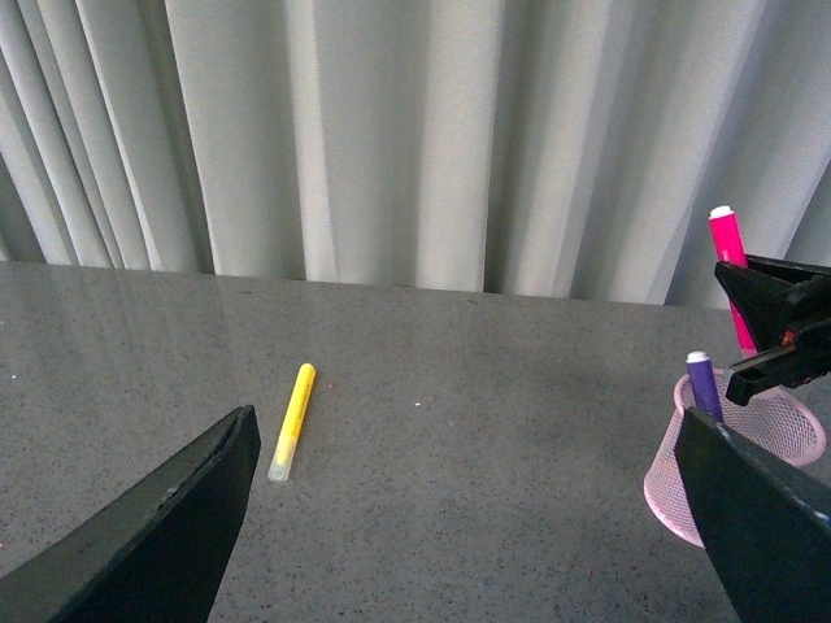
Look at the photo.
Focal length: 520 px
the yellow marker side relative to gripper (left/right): left
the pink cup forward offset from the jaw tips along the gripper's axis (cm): 18.9
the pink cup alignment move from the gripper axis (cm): right: 24.4 and down: 17.7
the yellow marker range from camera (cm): 44.3
